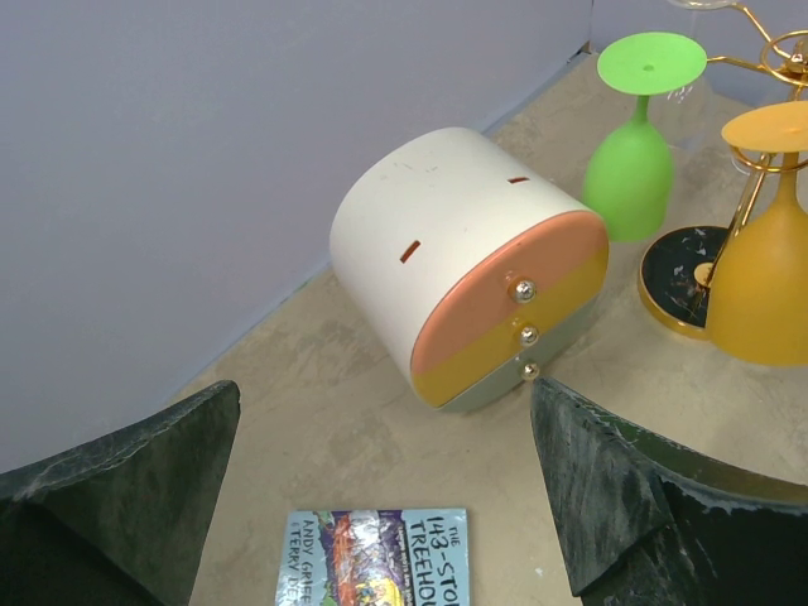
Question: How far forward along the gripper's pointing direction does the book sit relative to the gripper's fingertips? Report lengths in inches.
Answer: about 2.7 inches

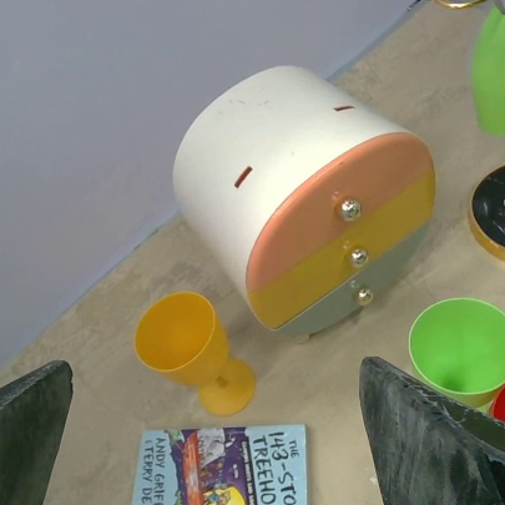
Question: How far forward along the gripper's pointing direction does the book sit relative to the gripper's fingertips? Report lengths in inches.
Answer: about 4.4 inches

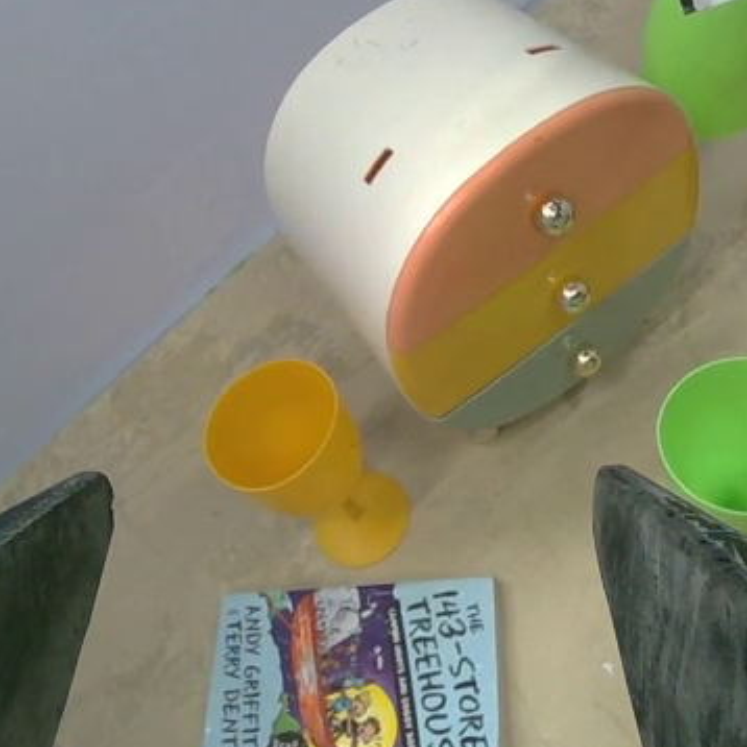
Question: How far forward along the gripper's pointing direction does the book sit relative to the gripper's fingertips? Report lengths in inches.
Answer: about 4.3 inches

